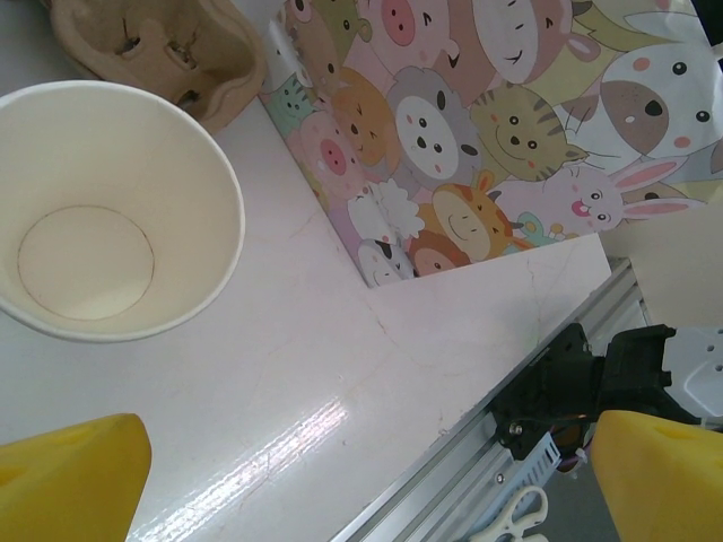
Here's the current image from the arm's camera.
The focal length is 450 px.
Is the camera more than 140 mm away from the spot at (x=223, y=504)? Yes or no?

Yes

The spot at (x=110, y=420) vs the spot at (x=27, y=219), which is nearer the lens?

Should be the spot at (x=110, y=420).

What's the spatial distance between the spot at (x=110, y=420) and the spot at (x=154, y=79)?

Straight line: 274 mm.

